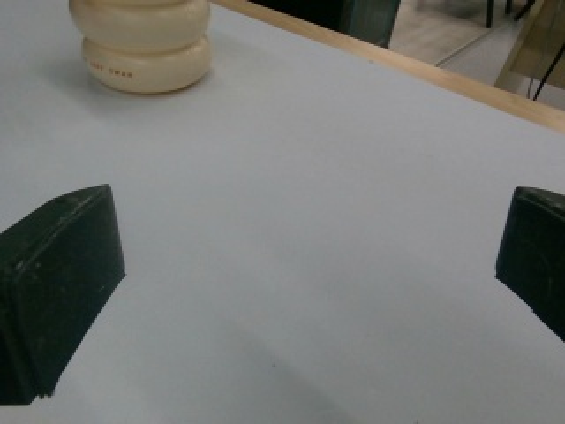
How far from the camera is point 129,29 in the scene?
263 mm

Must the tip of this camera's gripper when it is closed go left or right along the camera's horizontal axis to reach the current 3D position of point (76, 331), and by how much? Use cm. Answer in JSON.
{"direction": "left", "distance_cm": 5.0}

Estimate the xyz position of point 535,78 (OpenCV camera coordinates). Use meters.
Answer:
(0.848, -0.446, 1.259)

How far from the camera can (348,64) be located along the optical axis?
376mm

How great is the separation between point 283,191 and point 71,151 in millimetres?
139

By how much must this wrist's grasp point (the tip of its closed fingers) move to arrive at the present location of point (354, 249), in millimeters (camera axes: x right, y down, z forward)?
(27, 14, 91)

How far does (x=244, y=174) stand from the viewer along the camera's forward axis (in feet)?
0.795

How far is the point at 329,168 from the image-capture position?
25.2 centimetres

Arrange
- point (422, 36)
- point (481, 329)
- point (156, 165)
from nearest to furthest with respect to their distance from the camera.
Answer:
point (481, 329), point (156, 165), point (422, 36)

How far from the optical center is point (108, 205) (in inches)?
3.38

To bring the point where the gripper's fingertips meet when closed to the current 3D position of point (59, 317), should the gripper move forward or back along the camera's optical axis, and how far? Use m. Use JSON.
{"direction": "back", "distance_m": 0.044}

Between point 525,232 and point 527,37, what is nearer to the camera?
point 525,232

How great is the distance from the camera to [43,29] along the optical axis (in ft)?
1.255

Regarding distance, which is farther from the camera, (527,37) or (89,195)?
(527,37)

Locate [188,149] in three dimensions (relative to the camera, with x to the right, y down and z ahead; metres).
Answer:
(-0.063, -0.042, 0.257)

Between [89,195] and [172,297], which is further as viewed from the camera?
[172,297]

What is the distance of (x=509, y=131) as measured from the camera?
0.305m

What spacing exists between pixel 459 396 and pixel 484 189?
145 millimetres

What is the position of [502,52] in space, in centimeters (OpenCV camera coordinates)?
(138.5, -100.7, 237.5)

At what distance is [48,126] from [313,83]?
0.210 m

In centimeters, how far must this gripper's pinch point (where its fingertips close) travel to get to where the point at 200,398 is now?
8.4

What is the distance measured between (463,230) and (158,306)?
0.170 metres

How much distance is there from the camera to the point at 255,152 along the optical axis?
0.851 ft

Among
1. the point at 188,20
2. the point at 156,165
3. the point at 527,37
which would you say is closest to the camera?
the point at 156,165

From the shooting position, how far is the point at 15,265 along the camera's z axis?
0.059 metres

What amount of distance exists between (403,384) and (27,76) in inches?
13.79

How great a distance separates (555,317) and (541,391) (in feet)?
0.382
